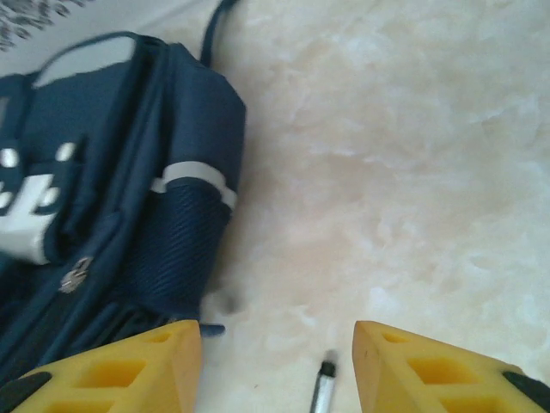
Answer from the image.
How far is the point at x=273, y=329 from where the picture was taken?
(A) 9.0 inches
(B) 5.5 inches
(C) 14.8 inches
(A) 9.0 inches
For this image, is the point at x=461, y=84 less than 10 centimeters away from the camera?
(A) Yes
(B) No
(B) No
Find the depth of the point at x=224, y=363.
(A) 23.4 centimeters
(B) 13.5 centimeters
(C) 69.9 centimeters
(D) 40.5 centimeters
(A) 23.4 centimeters
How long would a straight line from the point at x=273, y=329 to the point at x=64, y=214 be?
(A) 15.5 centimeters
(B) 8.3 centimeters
(A) 15.5 centimeters
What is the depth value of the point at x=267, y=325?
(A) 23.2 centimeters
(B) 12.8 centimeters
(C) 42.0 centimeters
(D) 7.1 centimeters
(A) 23.2 centimeters
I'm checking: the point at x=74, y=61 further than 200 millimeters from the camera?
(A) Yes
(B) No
(A) Yes
